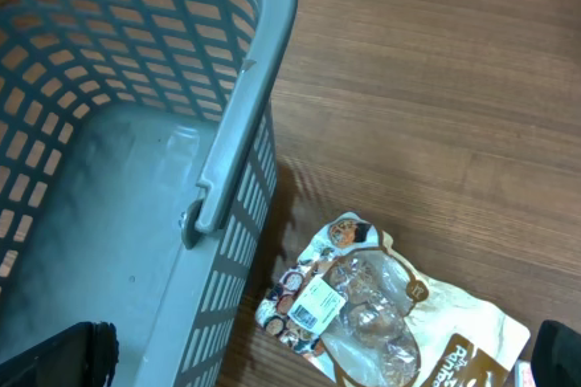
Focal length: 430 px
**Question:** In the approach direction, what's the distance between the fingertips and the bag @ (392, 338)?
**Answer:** 23.5 centimeters

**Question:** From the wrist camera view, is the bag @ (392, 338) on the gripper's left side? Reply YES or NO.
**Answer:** NO

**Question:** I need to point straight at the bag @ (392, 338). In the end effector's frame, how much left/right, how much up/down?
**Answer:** right by 6.9 centimeters, down by 23.1 centimeters

